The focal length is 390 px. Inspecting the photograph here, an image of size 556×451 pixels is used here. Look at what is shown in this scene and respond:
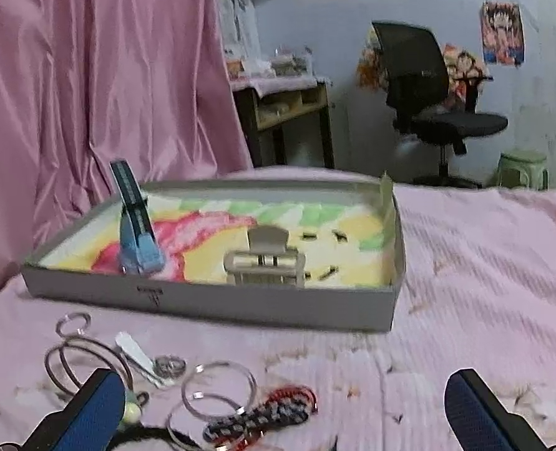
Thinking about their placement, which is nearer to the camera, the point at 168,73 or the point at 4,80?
the point at 4,80

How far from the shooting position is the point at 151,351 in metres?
0.27

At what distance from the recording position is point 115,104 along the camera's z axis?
101.9cm

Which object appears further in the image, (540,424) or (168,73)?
(168,73)

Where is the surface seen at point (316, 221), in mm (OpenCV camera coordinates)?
(46, -5, 464)

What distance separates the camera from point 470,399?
0.08 metres

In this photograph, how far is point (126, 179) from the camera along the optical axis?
342 millimetres

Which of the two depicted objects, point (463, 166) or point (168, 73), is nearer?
point (168, 73)

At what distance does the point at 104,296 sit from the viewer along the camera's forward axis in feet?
1.02

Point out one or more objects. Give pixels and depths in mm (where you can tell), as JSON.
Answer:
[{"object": "small silver ring", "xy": [168, 365]}, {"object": "black office chair", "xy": [428, 93], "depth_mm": 1864}]

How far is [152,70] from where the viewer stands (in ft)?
3.65

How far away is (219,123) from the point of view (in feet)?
3.74

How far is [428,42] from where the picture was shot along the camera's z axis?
6.368 feet

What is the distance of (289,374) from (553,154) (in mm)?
2568

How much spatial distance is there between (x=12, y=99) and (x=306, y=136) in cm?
203.9

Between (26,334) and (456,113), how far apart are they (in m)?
2.04

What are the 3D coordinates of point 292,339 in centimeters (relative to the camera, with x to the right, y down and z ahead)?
(1.1, 8.3, 26.9)

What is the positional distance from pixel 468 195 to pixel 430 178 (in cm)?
163.6
